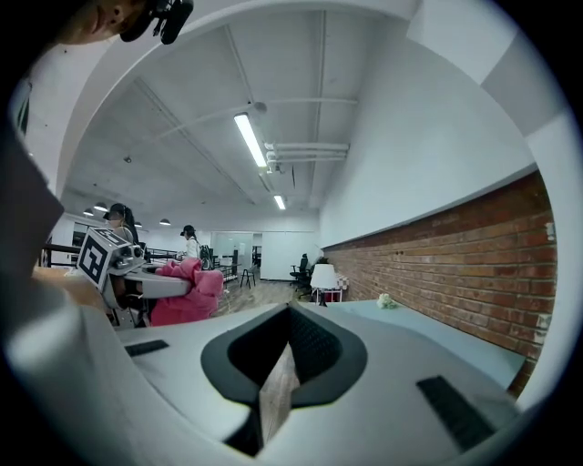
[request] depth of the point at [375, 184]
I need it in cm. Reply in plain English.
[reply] The depth of the point at [375, 184] is 116.1 centimetres.
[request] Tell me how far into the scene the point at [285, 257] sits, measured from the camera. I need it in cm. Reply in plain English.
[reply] From the lens, the point at [285, 257] is about 503.7 centimetres away.
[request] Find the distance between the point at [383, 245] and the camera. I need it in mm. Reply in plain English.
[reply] The estimated depth of the point at [383, 245] from the camera is 1275 millimetres.
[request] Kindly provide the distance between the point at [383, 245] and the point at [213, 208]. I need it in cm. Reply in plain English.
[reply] The distance separating the point at [383, 245] and the point at [213, 208] is roughly 580.5 centimetres.
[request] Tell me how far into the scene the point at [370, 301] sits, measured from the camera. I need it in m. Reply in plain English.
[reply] From where the picture was taken, the point at [370, 301] is about 1.053 metres away.
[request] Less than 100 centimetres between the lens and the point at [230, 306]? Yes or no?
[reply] No.
